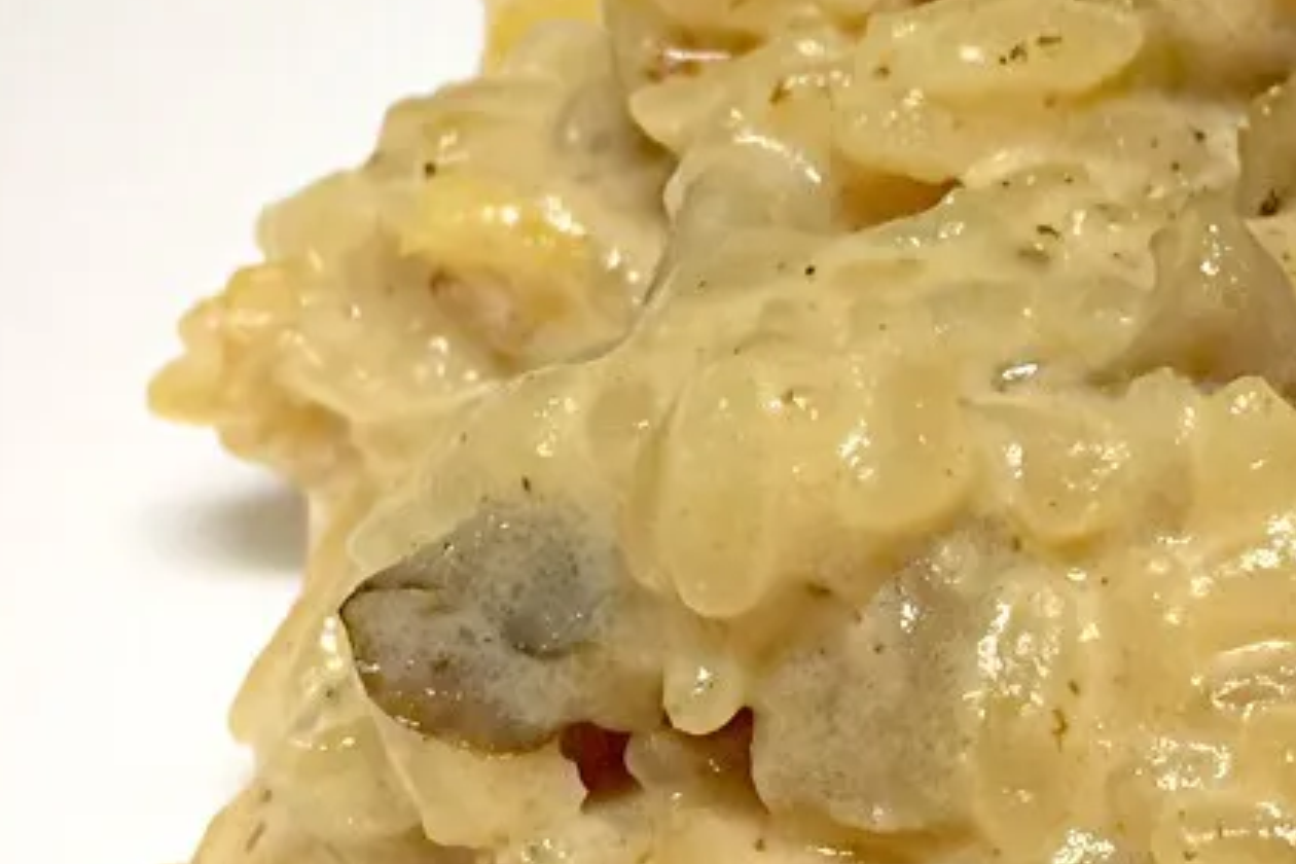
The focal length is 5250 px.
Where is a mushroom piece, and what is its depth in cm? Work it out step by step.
Pixel: (489, 627)
Opposite edges: (359, 674), (618, 584)
Apparent span = √((618 - 359)² + (674 - 584)²) = 274 px
Actual span ≈ 1.7 cm
Depth = focal length × actual span / apparent span = 5250 × 1.7 / 274 = 32.6 cm
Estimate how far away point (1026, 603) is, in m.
0.329
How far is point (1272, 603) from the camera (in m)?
0.330
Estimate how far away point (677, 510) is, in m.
0.328
